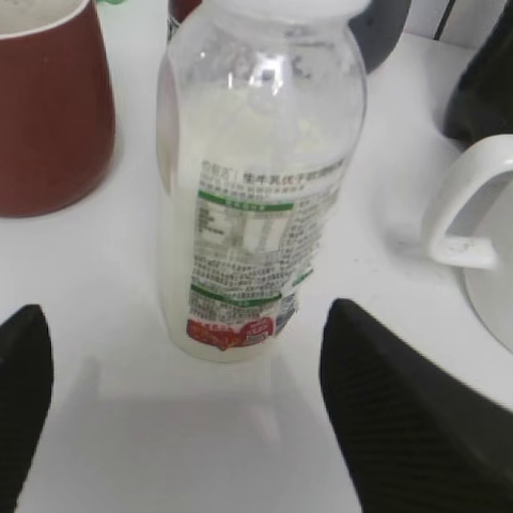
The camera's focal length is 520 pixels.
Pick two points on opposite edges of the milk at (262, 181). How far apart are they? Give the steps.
True size ≈ 4.8 cm
Endpoints: (162, 181), (341, 181)
Size in the image = 341 − 162 = 179 px
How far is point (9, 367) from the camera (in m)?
0.10
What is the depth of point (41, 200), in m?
0.22
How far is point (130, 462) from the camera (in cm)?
16.4
